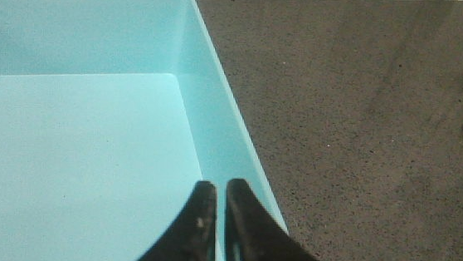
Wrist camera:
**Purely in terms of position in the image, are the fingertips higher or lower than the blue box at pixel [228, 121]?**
lower

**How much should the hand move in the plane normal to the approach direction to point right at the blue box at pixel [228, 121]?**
0.4 in to the right / 1.6 in down

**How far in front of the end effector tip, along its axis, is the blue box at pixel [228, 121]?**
about 7.3 in

